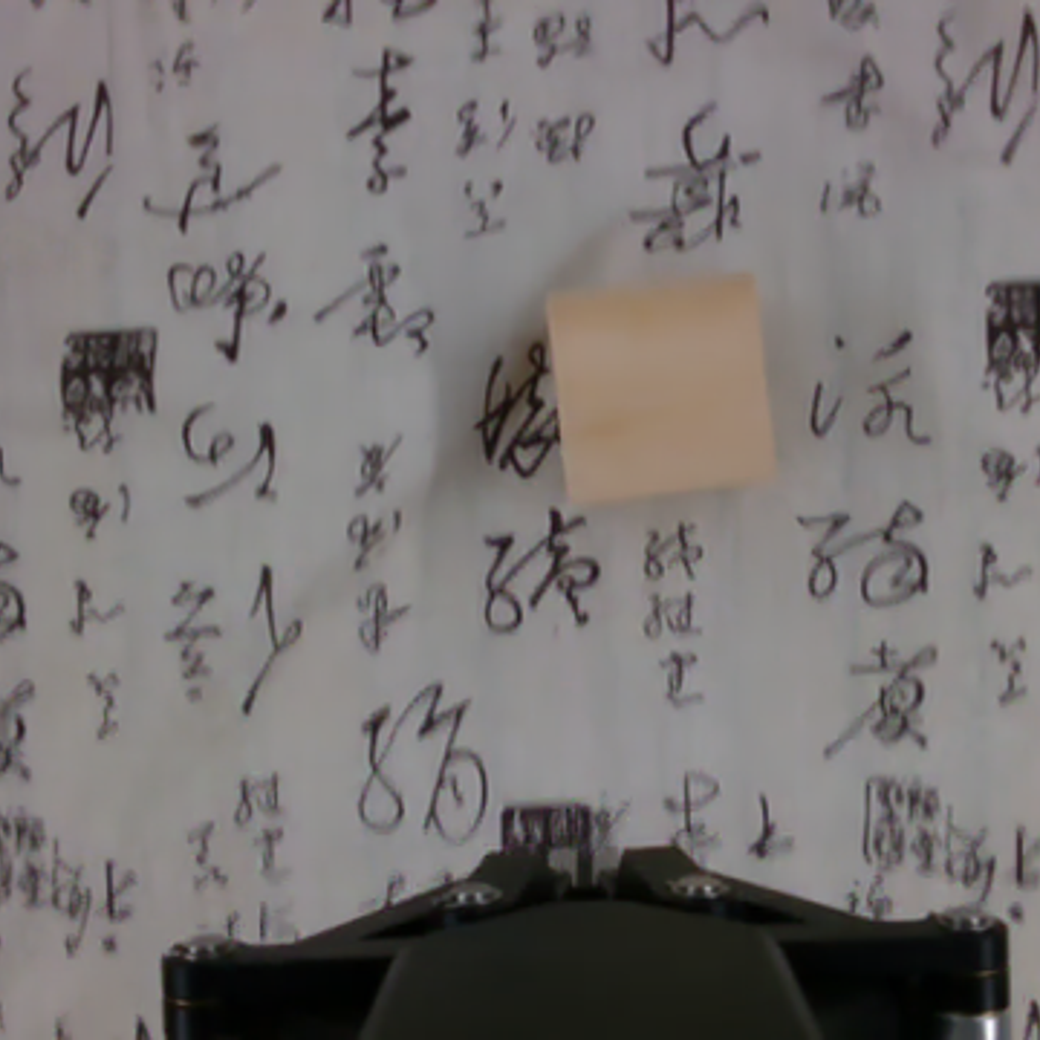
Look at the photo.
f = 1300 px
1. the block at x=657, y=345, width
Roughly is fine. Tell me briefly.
Something like 6 centimeters.
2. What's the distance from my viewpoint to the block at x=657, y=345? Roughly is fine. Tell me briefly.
Maybe 37 centimeters.
